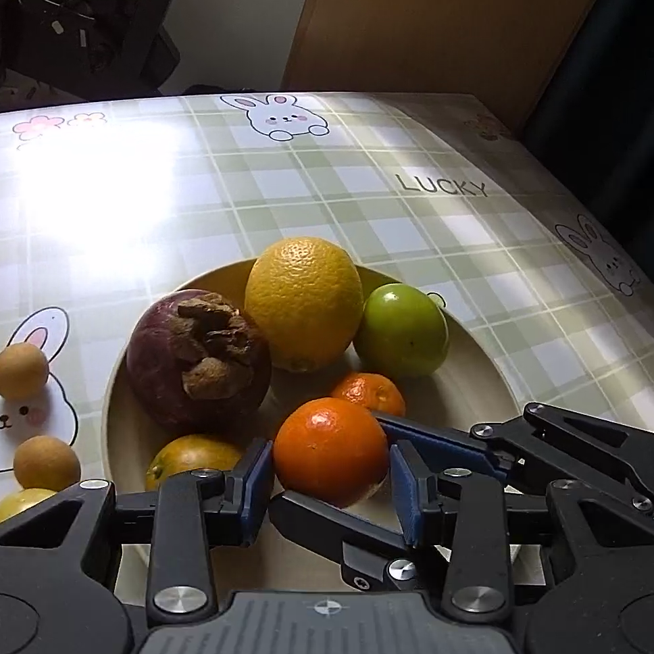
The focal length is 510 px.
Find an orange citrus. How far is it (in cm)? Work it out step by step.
Pixel: (367, 388)
Edge pixels: (341, 381), (404, 402)
Span in pixels = sqrt((404 - 341)^2 + (402 - 381)^2) = 66 px
Real span: about 2.9 cm
Depth = focal length * real span / span in pixels = 510 * 2.9 / 66 = 22.4 cm
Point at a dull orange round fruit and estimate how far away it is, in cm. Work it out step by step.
Pixel: (330, 453)
Edge pixels: (316, 497), (349, 402)
Span in pixels = sqrt((349 - 316)^2 + (497 - 402)^2) = 101 px
Real span: about 3.1 cm
Depth = focal length * real span / span in pixels = 510 * 3.1 / 101 = 15.7 cm
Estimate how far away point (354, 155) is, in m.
0.391
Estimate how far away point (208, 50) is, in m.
1.134
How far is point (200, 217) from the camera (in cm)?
30.2
